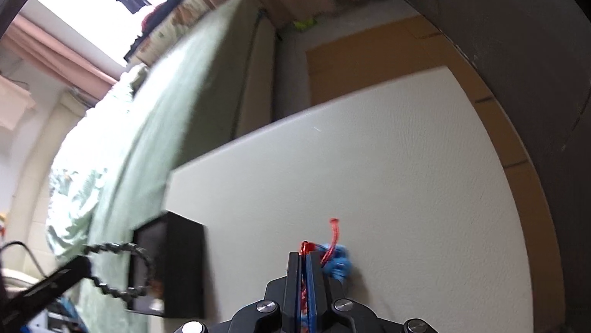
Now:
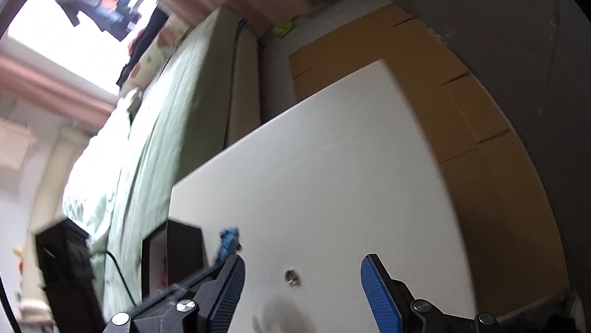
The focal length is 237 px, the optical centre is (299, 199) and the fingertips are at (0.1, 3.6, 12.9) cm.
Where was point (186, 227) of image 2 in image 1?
[188, 225]
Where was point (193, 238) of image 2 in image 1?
[194, 236]
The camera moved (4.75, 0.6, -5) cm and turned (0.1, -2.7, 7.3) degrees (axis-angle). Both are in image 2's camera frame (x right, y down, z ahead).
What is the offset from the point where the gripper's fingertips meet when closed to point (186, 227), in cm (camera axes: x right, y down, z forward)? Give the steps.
In image 1: (188, 225)
Lens distortion: too large to triangulate
Depth ~ 30.7 cm
Right of the camera ~ -15.9 cm
Down from the camera ~ 3.9 cm
From the fingertips = (right, down, depth) - fingertips = (-15.9, 3.9, 30.7) - (0.1, 3.6, 12.9) = (-16.0, 0.3, 17.8) cm
Between the fingers? no
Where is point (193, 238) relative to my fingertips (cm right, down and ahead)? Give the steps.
In image 1: (194, 236)
Lens distortion: too large to triangulate
Depth ~ 31.0 cm
Right of the camera ~ -15.0 cm
Down from the camera ~ 5.5 cm
From the fingertips = (right, down, depth) - fingertips = (-15.0, 5.5, 31.0) - (0.1, 3.6, 12.9) = (-15.1, 1.9, 18.1) cm
Between the fingers? no
